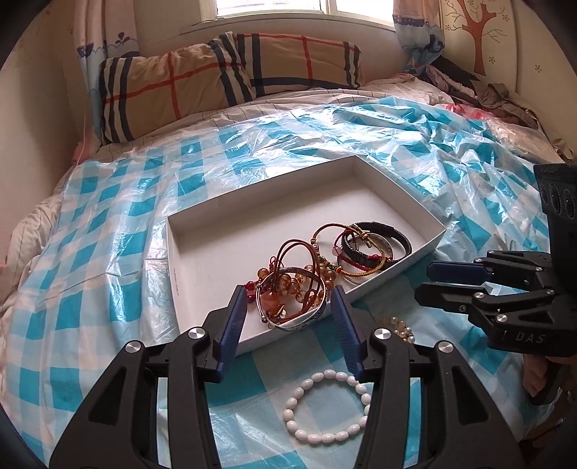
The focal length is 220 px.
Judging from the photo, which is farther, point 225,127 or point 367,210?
point 225,127

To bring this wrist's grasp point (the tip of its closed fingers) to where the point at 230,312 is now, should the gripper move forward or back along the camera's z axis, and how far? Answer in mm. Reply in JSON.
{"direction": "back", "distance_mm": 35}

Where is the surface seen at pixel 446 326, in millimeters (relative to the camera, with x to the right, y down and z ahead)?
(155, 89, 161)

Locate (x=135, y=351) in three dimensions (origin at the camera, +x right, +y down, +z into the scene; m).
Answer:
(-0.057, 0.044, 0.061)

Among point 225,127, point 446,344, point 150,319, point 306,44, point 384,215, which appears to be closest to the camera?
point 446,344

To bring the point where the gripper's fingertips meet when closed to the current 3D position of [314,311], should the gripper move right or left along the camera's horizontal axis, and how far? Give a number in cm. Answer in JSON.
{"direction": "right", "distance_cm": 2.1}

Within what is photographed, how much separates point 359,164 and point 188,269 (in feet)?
0.927

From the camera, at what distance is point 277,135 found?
505 mm

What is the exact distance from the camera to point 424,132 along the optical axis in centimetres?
47.3

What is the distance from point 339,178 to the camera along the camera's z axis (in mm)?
329

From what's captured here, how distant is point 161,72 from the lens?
1.858 ft

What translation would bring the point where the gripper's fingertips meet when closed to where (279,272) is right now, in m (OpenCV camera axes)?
(-0.007, 0.000, 0.073)

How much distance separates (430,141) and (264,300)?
0.517 m

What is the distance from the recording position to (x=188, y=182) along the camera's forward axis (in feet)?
1.276

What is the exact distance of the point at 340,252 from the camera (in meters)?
0.228

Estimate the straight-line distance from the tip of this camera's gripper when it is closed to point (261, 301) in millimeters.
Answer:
71

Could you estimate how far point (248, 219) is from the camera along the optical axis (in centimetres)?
28.6

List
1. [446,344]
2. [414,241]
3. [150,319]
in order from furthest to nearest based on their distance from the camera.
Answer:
[414,241]
[150,319]
[446,344]

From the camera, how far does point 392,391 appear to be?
47 mm

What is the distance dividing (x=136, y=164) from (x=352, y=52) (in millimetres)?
1041

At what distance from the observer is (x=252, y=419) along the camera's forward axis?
0.416 ft

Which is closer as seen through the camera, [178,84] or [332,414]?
[332,414]

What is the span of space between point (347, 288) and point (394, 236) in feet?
0.302

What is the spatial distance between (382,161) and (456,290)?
299 millimetres

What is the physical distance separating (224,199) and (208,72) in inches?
27.34

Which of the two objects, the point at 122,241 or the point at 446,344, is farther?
the point at 122,241

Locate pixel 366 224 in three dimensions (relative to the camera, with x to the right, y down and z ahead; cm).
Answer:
(9.4, -1.2, 25.2)
